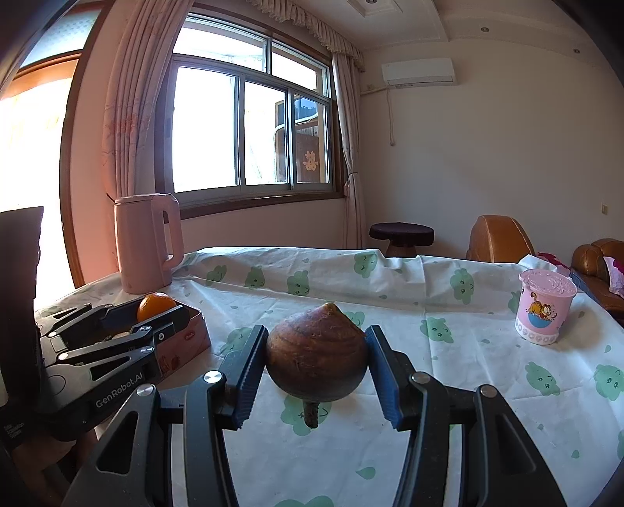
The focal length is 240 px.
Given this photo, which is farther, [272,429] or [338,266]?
[338,266]

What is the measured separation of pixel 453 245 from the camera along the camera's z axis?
2.144 m

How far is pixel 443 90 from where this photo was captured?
1.673 metres

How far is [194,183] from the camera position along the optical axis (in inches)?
49.74

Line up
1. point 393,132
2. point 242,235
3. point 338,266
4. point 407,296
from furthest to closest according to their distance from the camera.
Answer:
point 393,132
point 242,235
point 338,266
point 407,296

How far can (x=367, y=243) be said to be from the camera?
99.24 inches

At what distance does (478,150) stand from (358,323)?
94.17 inches

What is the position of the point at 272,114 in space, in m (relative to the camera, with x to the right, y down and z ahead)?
(-0.346, -1.253, 1.639)

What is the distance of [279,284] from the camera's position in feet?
1.453

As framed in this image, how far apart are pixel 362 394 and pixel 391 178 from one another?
2.515m

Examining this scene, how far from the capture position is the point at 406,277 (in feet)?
1.235

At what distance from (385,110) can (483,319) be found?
261.6 centimetres

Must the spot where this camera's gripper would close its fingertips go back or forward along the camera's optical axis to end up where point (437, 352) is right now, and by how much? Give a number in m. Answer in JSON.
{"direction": "forward", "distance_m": 0.117}

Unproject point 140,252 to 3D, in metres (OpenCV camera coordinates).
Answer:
(-0.380, -0.036, 0.421)

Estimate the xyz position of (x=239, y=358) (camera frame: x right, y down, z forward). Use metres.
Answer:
(-0.030, 0.035, 0.087)

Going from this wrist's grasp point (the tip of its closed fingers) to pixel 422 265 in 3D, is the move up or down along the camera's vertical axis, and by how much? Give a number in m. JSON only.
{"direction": "up", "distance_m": 0.042}

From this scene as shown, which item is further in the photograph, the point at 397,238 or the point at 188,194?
the point at 397,238

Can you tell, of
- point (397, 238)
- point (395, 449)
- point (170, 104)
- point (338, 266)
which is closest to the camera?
point (395, 449)

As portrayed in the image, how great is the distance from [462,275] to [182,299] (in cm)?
50.9

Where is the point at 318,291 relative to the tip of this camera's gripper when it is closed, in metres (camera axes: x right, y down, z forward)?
(0.006, 0.004, 0.284)

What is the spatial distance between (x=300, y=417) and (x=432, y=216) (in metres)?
2.452

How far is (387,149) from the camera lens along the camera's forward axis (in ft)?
7.431

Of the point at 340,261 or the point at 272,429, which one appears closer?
the point at 272,429

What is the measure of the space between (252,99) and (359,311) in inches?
71.23

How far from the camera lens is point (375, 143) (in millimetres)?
2317

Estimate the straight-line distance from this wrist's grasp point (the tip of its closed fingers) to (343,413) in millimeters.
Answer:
109

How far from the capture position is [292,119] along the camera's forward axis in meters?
1.731
